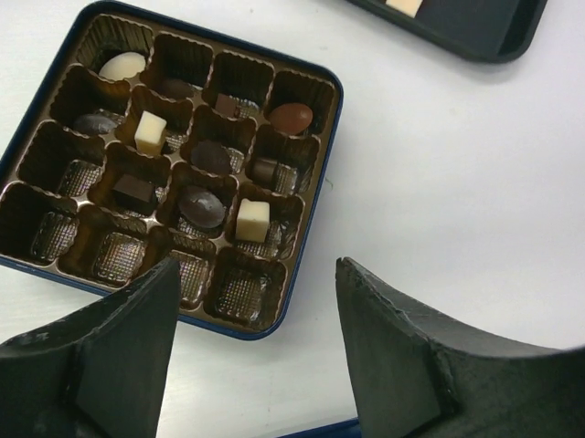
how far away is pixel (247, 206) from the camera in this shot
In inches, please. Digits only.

10

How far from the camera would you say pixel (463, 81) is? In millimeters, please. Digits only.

356

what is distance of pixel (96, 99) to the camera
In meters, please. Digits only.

0.27

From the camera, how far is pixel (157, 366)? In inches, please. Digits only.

4

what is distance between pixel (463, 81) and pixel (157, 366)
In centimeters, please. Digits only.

35

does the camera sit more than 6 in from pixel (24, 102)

yes

